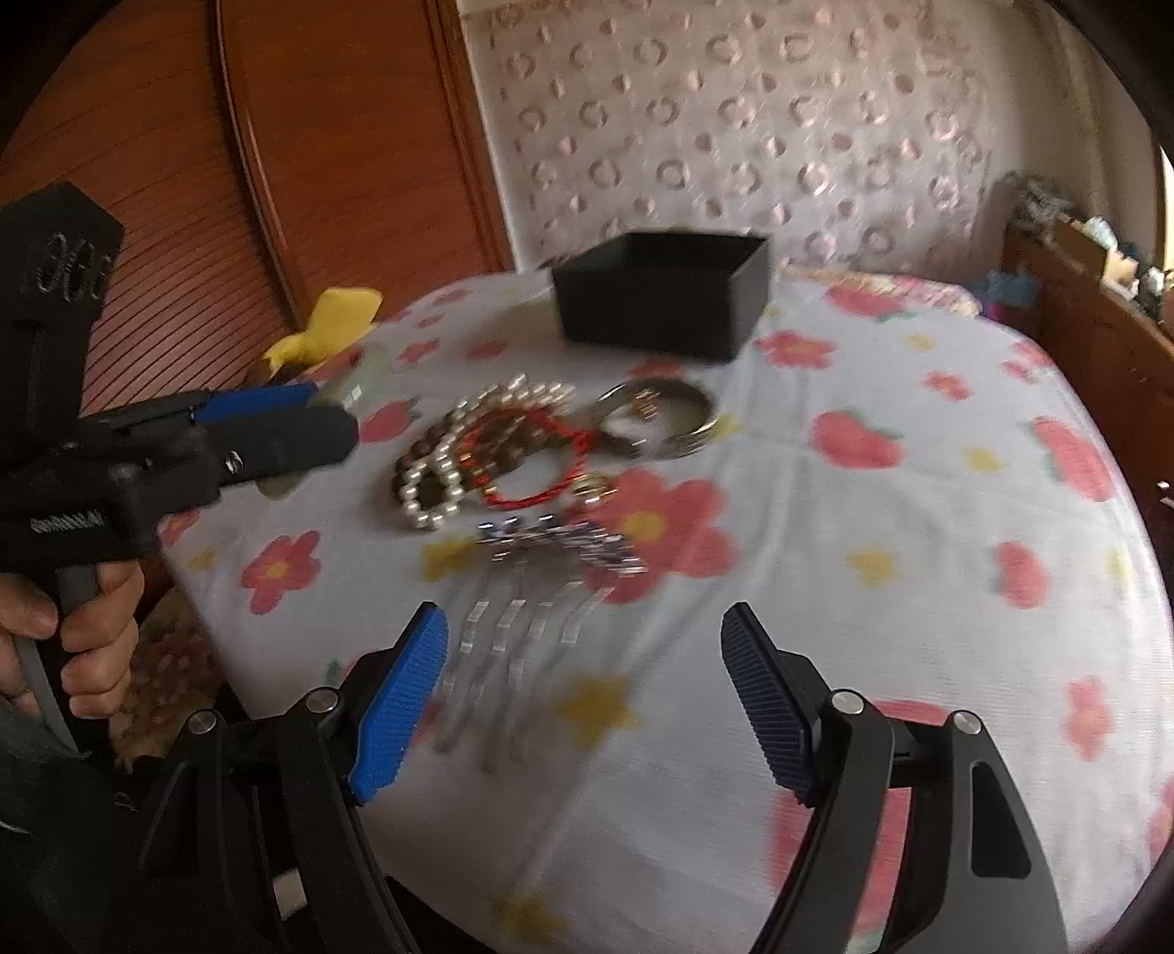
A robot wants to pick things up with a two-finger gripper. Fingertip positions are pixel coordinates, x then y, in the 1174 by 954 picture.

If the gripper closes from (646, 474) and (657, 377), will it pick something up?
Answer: Yes

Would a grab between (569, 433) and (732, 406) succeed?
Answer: No

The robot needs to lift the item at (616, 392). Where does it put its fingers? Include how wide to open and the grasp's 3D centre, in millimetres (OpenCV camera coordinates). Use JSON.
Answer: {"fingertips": [[641, 476], [721, 389]], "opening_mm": 82, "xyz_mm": [49, -33, 213]}

